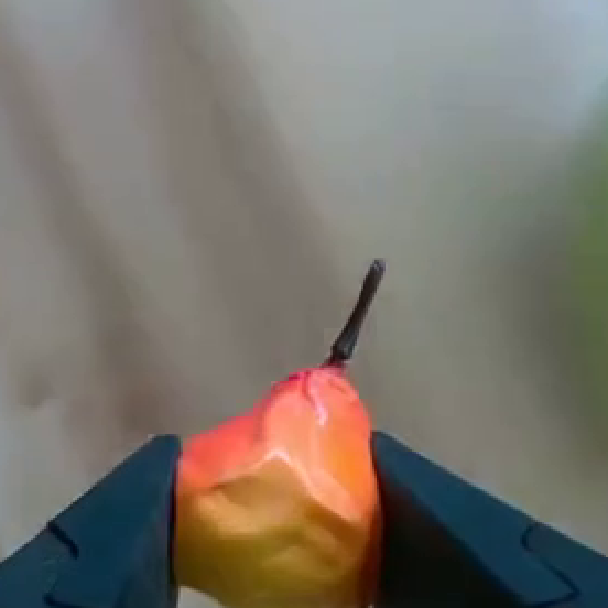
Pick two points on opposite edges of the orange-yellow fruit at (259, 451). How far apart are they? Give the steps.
Physical size ~ 2.5 cm
Edge pixels: (181, 451), (371, 451)
Apparent size = 371 - 181 = 190 px
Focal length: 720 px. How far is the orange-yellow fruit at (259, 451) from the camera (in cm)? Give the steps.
Distance = focal length * physical size / apparent size = 720 * 2.5 / 190 = 9.5 cm
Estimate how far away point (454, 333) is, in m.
0.359
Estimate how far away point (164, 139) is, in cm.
33.9
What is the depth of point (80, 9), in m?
0.337
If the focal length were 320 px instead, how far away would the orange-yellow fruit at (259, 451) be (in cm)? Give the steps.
Distance = focal length * physical size / apparent size = 320 * 2.5 / 190 = 4.2 cm
